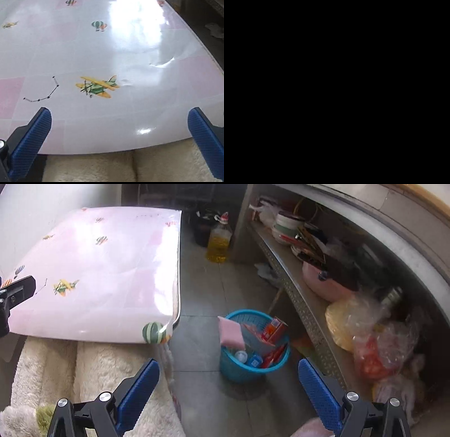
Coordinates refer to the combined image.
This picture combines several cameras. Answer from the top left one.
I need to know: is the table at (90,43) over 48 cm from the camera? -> No.
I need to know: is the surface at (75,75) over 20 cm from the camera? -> Yes.
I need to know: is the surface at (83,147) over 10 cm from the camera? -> Yes.
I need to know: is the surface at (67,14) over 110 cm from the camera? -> No.
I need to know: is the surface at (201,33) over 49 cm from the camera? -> Yes.
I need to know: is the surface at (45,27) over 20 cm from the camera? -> Yes.
